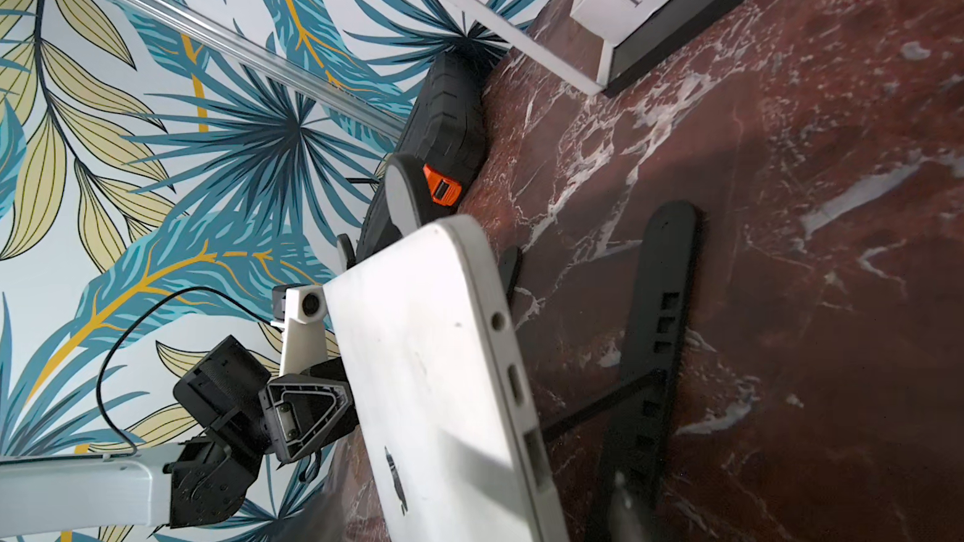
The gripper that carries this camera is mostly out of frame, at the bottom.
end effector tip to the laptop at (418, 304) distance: 48 mm
